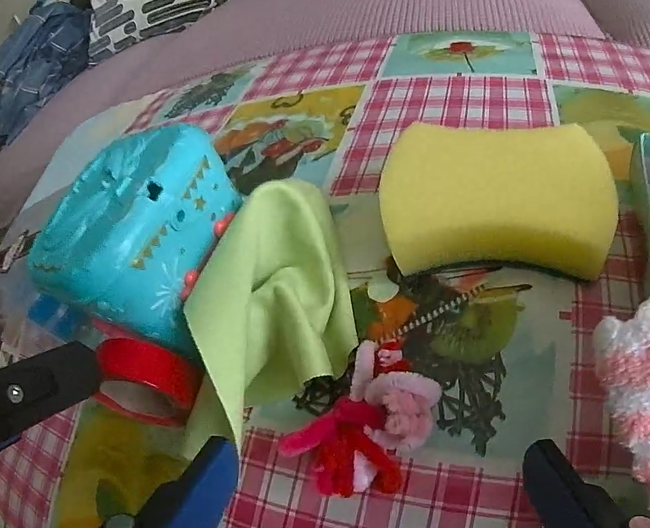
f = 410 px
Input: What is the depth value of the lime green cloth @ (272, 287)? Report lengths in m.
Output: 0.156
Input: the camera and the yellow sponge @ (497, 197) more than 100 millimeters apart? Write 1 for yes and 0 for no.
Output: 1
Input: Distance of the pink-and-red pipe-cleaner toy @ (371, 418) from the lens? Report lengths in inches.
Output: 4.7
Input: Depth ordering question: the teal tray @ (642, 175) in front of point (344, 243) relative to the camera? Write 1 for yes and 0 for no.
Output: 1
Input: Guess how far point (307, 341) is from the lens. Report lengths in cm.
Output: 14.4
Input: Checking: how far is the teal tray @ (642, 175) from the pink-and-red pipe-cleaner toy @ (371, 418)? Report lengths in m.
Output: 0.148
